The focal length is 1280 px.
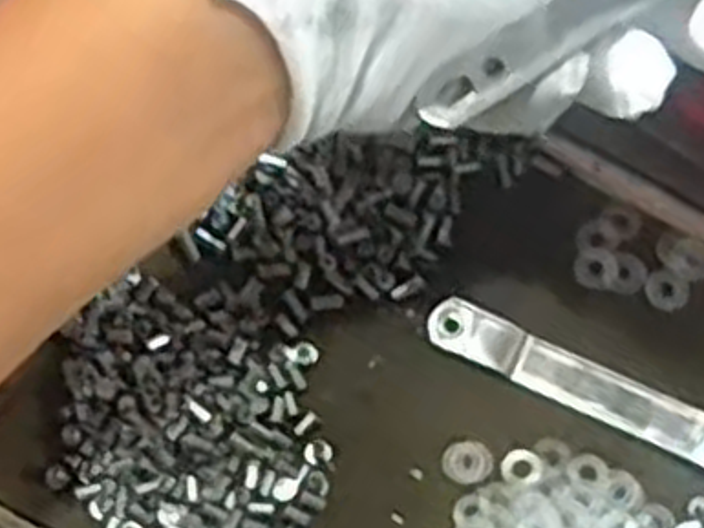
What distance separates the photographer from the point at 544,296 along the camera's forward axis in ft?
1.317

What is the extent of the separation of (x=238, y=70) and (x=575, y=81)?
8.7cm

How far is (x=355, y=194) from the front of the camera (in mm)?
399

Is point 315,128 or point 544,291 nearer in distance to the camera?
point 315,128

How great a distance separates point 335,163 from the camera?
0.400m

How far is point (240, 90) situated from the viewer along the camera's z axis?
28.3 cm

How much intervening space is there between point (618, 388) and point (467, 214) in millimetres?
72

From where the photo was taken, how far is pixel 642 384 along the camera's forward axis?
0.393 m

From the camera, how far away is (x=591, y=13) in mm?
329

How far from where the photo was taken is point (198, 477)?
1.215ft

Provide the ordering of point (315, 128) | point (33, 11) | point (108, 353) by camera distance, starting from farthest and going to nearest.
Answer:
point (108, 353) → point (315, 128) → point (33, 11)

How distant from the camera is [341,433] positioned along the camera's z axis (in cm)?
38.4

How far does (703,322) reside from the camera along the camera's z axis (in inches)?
15.77

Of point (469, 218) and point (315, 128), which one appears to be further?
point (469, 218)

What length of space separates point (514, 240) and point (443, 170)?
3.1 centimetres

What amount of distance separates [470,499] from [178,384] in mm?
94

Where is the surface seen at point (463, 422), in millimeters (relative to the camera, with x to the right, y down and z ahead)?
(34, 48, 387)

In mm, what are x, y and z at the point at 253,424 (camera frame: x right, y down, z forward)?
(-30, 48, 379)

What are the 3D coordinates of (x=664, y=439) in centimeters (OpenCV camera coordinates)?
(9.5, 5.3, 38.7)

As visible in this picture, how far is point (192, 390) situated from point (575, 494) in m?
0.119

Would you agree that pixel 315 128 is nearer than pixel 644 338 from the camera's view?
Yes

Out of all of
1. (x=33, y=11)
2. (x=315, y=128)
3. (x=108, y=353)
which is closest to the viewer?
(x=33, y=11)

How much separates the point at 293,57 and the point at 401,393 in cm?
13.8
